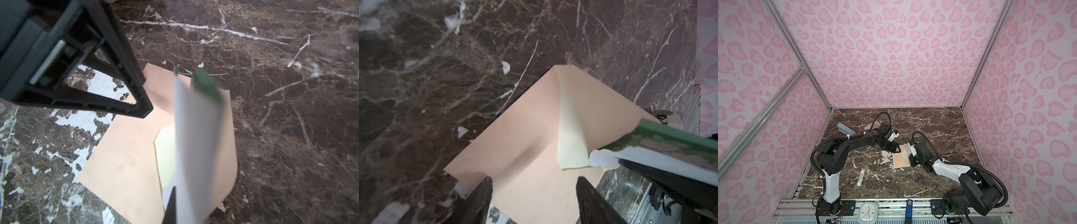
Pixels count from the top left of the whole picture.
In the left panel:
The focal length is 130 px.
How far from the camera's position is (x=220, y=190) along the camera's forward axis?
119 mm

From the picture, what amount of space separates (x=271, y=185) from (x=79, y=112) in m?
0.239

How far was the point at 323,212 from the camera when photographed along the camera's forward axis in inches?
4.14

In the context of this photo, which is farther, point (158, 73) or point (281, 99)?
point (158, 73)

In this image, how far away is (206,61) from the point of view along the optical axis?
0.169 metres

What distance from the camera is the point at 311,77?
142 millimetres

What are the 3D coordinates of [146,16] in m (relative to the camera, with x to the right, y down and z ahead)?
(-0.056, -0.156, 0.216)

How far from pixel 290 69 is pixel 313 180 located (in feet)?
0.368

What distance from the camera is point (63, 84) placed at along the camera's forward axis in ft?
0.248

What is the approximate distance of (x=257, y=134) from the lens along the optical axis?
0.431 ft

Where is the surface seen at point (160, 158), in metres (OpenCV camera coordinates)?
(-0.019, 0.048, 0.137)

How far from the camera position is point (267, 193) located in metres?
0.115

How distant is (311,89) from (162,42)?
195mm

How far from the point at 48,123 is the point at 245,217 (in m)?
0.262

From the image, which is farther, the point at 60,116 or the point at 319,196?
the point at 60,116

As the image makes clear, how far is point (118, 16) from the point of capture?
227mm

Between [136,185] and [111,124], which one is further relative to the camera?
[111,124]
